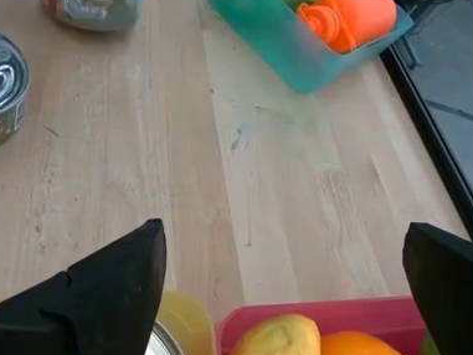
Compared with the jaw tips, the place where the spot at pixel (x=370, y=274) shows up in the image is lower.
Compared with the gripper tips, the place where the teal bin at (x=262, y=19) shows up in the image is higher.
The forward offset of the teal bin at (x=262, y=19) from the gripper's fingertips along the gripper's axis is 0.362 meters.
